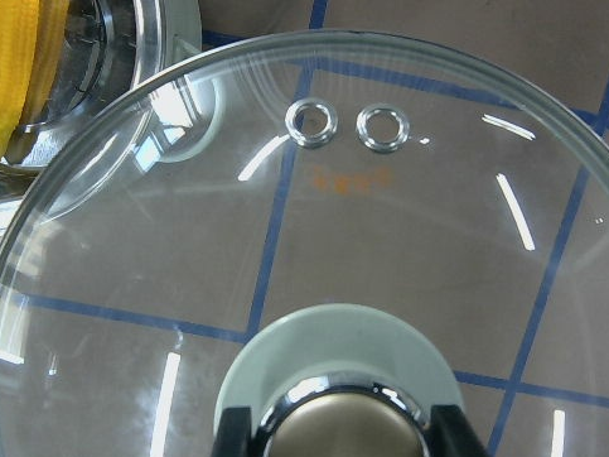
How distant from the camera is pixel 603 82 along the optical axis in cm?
44.7

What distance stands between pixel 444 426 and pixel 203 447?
142 millimetres

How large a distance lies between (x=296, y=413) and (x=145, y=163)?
0.116m

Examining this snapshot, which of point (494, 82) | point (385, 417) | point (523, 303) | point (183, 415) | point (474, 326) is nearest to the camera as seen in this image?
point (385, 417)

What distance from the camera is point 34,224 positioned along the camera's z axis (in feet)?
0.658

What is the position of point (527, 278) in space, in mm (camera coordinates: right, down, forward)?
(163, 36, 426)

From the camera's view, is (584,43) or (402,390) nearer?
(402,390)

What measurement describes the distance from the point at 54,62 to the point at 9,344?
256 millimetres

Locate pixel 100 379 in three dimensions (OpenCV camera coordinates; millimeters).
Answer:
(-80, 59, 230)

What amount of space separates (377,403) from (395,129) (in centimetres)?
11.3

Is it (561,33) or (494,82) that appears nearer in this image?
(494,82)

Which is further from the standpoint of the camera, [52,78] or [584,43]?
[584,43]

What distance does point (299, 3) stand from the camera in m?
0.429

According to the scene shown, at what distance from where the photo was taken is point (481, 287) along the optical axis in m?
0.424

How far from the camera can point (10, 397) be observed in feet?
0.671

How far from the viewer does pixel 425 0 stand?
1.411ft

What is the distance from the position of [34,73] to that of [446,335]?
1.165 feet

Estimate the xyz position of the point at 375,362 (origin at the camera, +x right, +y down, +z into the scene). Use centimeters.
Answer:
(1.9, 3.6, 15.8)

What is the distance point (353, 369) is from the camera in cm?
15.4

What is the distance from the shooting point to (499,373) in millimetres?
500

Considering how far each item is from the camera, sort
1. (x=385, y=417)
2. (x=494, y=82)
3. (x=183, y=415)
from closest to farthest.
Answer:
(x=385, y=417), (x=494, y=82), (x=183, y=415)

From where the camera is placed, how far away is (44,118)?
40.4 centimetres
